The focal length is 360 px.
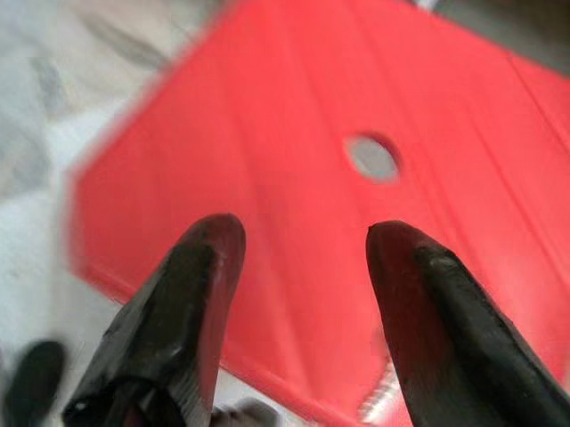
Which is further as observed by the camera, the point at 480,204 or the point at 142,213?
the point at 480,204

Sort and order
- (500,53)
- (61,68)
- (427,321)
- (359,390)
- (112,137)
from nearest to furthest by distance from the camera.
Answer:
(427,321)
(359,390)
(112,137)
(500,53)
(61,68)

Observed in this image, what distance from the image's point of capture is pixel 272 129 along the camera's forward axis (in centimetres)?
20.0

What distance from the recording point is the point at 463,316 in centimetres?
5.9

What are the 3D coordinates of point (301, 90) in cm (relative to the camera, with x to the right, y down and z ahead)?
(1.2, -6.9, 21.1)

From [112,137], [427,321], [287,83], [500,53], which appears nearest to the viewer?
[427,321]

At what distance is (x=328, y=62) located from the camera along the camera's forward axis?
221mm

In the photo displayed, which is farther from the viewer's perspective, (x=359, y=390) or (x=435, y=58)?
(x=435, y=58)

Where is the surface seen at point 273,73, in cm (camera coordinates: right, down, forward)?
(-0.5, -8.0, 21.3)

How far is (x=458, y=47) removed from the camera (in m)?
0.241

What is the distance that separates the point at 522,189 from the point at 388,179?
0.273ft

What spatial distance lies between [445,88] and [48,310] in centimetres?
60.0

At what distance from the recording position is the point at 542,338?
0.178 metres

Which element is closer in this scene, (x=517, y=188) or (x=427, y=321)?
(x=427, y=321)

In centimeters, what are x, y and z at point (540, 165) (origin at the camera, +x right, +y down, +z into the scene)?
(15.8, -2.5, 21.6)

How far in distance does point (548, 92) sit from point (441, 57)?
76 millimetres

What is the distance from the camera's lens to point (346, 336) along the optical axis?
0.546 ft

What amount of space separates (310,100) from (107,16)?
0.755 m

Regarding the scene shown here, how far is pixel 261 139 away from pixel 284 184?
2.9 centimetres

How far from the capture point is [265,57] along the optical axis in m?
0.217

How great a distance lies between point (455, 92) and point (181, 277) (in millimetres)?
225

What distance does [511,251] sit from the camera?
19.4cm

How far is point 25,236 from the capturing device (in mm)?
572
